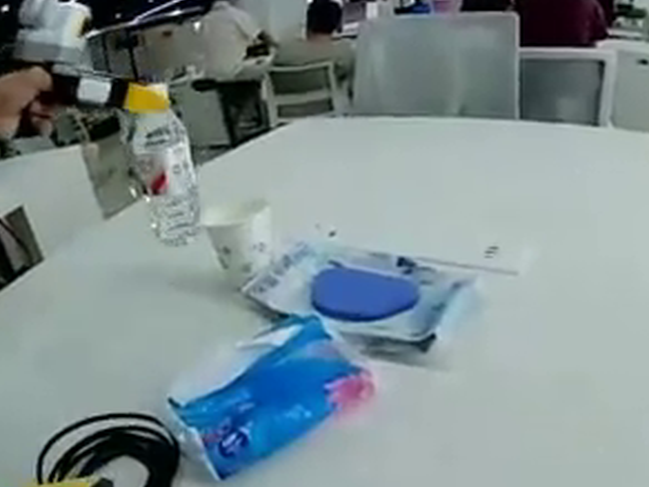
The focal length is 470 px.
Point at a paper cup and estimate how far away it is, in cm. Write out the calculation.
Pixel: (241, 230)
Edge pixels: (215, 247), (272, 238)
Size in the image = √((272 − 215)² + (247 − 238)²) = 58 px
Real size ≈ 6.2 cm
Depth = focal length × real size / size in the image = 470 × 6.2 / 58 = 50.2 cm
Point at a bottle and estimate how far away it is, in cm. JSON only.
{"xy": [156, 136], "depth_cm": 42.0}
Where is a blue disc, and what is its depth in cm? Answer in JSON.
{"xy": [345, 292], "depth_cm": 45.4}
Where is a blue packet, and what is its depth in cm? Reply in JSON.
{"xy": [276, 385], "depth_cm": 32.9}
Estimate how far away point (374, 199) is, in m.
0.691
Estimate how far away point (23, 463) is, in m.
0.307
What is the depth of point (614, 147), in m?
0.799
